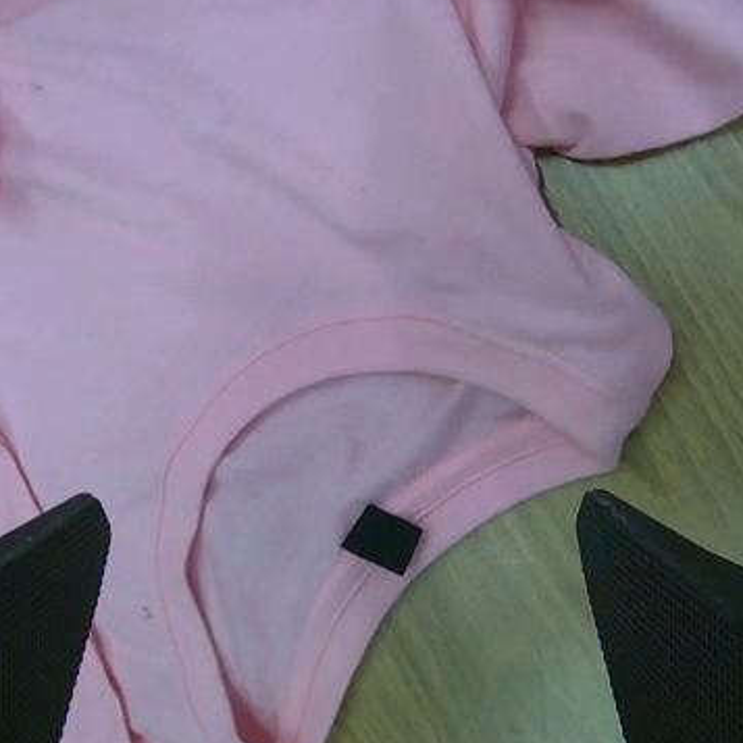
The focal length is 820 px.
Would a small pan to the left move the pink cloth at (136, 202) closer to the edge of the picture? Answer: no
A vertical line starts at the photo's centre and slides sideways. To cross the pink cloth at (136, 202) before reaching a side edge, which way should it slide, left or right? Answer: left
